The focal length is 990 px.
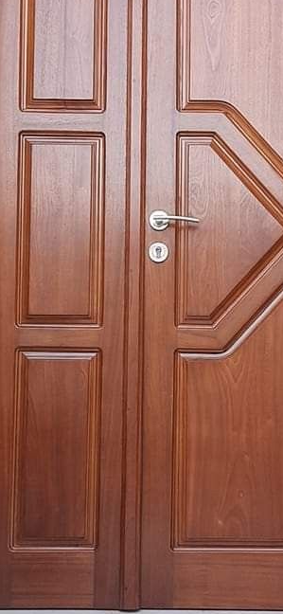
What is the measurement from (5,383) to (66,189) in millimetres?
558

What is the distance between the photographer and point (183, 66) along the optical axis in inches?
109

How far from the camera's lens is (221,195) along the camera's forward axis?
275cm

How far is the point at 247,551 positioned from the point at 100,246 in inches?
36.1

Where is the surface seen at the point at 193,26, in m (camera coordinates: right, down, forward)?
(0.15, -0.78, 2.77)

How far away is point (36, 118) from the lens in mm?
2762

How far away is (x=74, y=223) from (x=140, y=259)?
21cm

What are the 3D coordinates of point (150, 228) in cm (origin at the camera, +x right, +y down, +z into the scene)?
(3, -21, 273)

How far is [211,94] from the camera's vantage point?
2.76 m

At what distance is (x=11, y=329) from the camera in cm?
272

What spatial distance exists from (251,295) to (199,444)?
1.42ft

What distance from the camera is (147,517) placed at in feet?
8.72

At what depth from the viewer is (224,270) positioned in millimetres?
2729

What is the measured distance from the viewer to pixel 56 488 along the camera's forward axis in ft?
8.80

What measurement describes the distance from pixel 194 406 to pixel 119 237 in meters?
0.51

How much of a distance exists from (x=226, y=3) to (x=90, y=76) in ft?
1.42

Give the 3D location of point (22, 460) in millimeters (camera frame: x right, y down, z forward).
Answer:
(-322, 414, 2693)

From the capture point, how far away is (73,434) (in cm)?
270
